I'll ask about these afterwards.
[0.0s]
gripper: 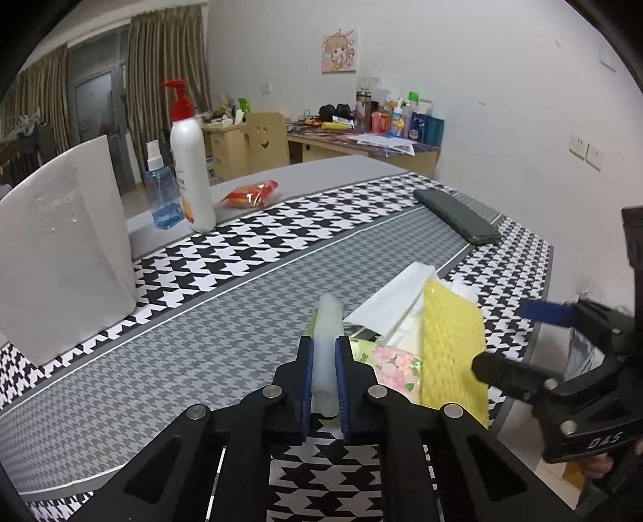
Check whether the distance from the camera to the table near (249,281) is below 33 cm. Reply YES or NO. YES
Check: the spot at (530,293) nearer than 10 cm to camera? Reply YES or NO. NO
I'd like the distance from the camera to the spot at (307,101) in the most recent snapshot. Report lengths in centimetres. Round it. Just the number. 144
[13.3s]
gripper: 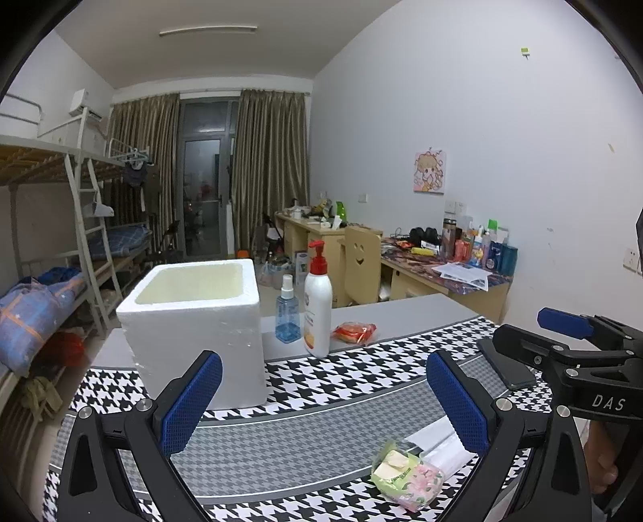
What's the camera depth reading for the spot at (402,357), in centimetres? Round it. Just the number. 42
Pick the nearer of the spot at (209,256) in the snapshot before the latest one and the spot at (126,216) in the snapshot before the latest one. spot at (209,256) in the snapshot before the latest one
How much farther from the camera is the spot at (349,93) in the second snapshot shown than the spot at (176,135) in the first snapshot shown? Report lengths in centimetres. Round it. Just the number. 203
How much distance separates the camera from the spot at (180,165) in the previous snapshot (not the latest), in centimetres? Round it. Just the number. 22
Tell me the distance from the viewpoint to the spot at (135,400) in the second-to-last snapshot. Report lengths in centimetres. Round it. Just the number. 12
